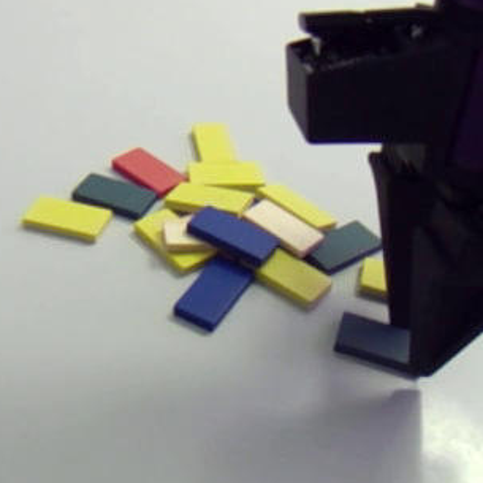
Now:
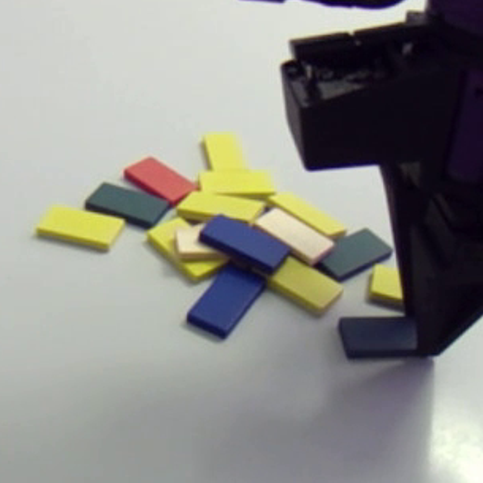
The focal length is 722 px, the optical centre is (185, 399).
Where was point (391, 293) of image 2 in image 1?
[379, 286]
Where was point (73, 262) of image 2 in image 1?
[60, 253]
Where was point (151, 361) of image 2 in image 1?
[138, 355]
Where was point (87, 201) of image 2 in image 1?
[75, 192]
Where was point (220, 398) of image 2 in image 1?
[209, 392]
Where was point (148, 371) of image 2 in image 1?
[135, 364]
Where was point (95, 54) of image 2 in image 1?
[85, 44]
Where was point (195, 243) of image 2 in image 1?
[183, 234]
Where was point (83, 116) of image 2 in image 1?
[71, 106]
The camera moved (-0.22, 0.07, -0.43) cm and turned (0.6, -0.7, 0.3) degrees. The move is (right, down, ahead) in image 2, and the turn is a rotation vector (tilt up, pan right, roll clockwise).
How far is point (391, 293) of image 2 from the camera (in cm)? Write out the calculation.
Same point in image 1: (379, 286)
Lens distortion: too large to triangulate
Depth by eye ≈ 34.4 cm
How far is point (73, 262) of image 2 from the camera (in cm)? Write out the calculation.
Same point in image 1: (60, 253)
Lens distortion: small
Without the rotation = (60, 253) rotated by (-0.6, 0.7, -0.3) degrees = (69, 262)
Shift in x = 69 - 73 = -4 px, too small to triangulate
Depth by eye ≈ 35.8 cm
